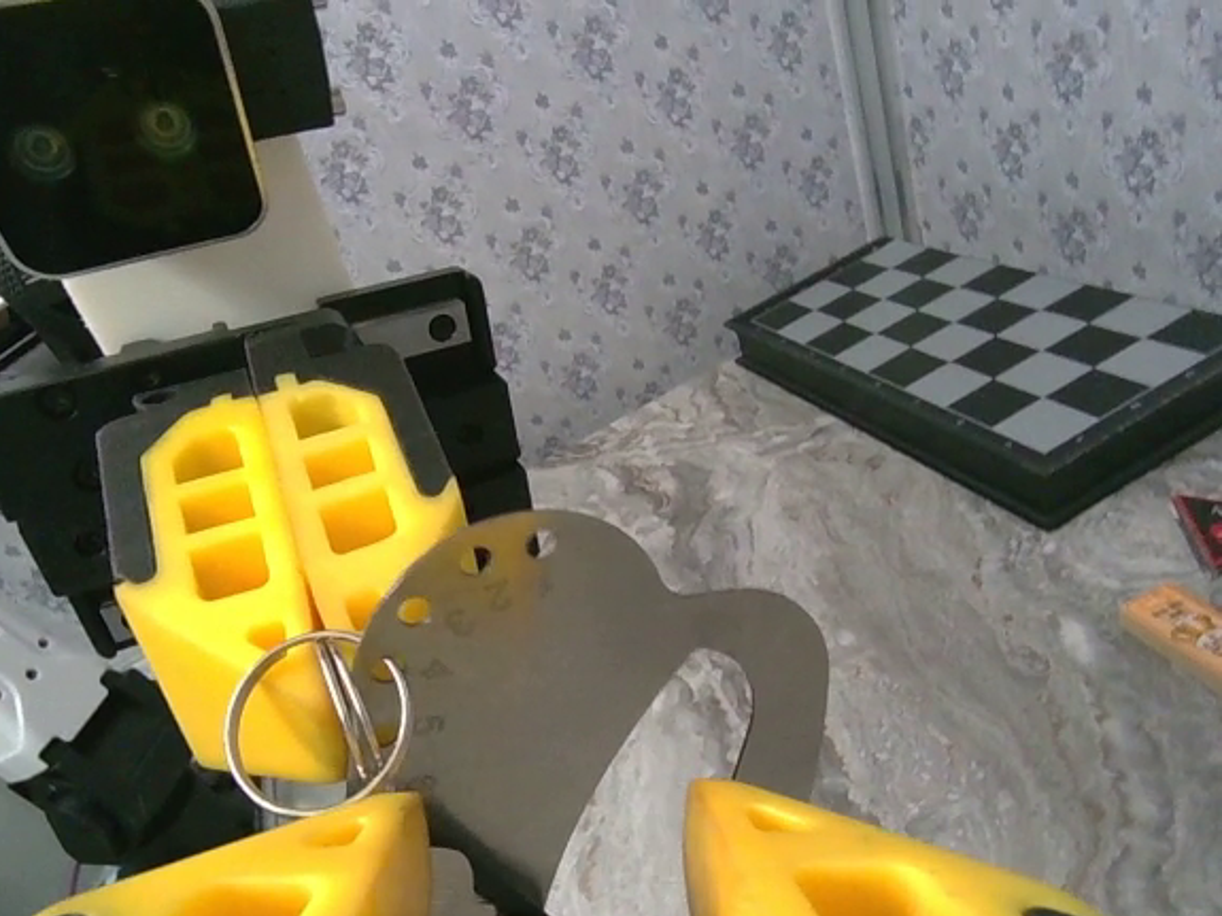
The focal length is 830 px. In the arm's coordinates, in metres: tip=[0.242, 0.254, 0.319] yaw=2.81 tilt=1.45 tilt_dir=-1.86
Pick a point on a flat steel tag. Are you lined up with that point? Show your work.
Flat steel tag: pixel (564, 681)
Going straight down, the gripper lands: below the image
Error right in the image ≈ 0.003 m
Error up in the image ≈ 0.019 m
Image right, in the arm's axes = (cos(yaw), sin(yaw)) = (cos(2.81), sin(2.81)) = (-0.946, 0.326)
Image up, in the arm's axes = (-sin(yaw), cos(yaw)) = (-0.326, -0.946)
Move = error right · image right + error up · image up = 0.003 · (-0.946, 0.326) + 0.019 · (-0.326, -0.946) = (-0.009, -0.017) m
Goal = tip + move = (0.242, 0.254) + (-0.009, -0.017) = (0.233, 0.237) m
Distance to move = √((-0.009)² + (-0.017)²) = 0.019 m
Lined up (within 0.02 m)? 0.019 < 0.02, so yes
